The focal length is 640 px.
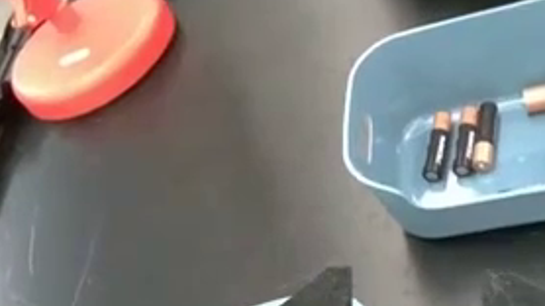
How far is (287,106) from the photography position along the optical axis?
1.457ft

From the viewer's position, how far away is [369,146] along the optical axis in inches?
12.46

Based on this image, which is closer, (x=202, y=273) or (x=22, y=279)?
(x=202, y=273)

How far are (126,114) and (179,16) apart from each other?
0.398 feet

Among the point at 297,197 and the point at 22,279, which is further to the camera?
the point at 22,279

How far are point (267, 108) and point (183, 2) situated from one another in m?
0.21

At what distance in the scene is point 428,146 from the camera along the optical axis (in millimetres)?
341

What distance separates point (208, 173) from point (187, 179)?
0.055 feet

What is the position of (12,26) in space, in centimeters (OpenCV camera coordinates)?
(-24.8, -12.1, 66.2)

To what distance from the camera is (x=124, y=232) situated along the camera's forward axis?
43.1 centimetres

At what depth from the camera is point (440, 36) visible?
1.056 ft

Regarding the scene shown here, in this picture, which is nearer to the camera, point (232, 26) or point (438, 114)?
point (438, 114)

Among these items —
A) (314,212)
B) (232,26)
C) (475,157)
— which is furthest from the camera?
(232,26)

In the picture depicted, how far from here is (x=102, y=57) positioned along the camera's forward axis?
0.55m

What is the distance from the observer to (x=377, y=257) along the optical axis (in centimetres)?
32.7

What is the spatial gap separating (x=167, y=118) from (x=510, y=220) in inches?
11.34

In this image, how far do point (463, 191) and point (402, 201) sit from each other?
0.162 ft

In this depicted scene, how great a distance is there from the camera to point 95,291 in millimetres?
407

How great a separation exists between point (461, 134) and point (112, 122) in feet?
0.98

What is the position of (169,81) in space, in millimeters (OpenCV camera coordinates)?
(-81, -57, 533)

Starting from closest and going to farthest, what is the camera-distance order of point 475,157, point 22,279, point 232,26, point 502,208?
1. point 502,208
2. point 475,157
3. point 22,279
4. point 232,26

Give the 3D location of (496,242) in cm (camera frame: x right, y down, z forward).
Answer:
(11.1, 4.4, 30.0)

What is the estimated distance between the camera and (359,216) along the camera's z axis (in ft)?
1.15
